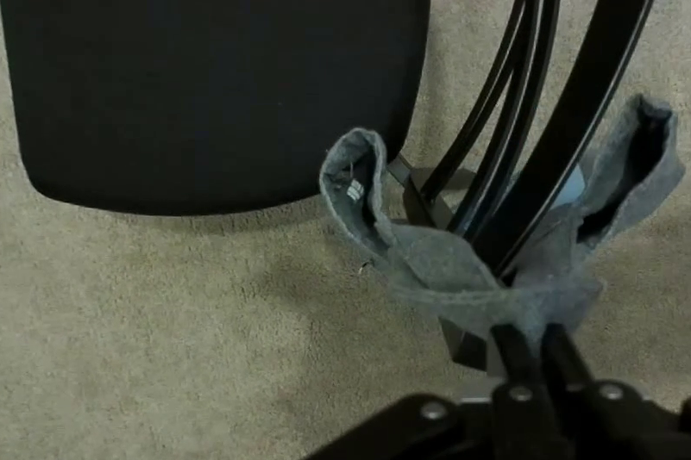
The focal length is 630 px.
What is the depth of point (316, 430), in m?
1.250
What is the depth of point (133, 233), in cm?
118.1
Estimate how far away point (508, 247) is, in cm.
25.3
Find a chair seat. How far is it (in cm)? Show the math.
Location: (187, 97)
Edge pixels: (15, 107), (412, 107)
Apparent size = 412 − 15 = 397 px
True size ≈ 41.0 cm
Depth = focal length × true size / apparent size = 630 × 41.0 / 397 = 65.1 cm
